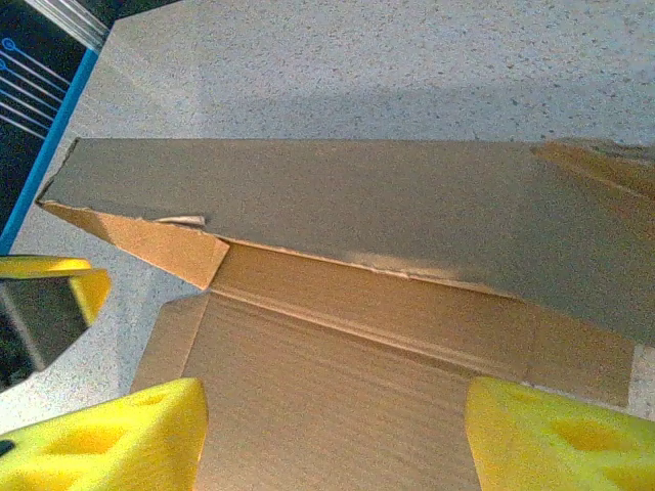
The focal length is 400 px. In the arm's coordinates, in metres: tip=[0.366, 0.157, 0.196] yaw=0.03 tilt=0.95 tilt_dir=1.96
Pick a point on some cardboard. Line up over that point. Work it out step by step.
Cardboard: pixel (476, 215)
Going straight down, the gripper lands at: (469, 410)
Error right in the image ≈ 0.036 m
Error up in the image ≈ 0.050 m
Image right, in the arm's axes = (cos(yaw), sin(yaw)) = (cos(0.03), sin(0.03)) = (1.000, 0.030)
Image up, in the arm's axes = (-sin(yaw), cos(yaw)) = (-0.030, 1.000)
Move = error right · image right + error up · image up = 0.036 · (1.000, 0.030) + 0.050 · (-0.030, 1.000) = (0.034, 0.051) m
Target = tip + move = (0.366, 0.157) + (0.034, 0.051) = (0.400, 0.208) m
Length of the move = √(0.034² + 0.051²) = 0.061 m
Lined up to begin with (within 0.02 m)? 0.061 ≥ 0.02, so no
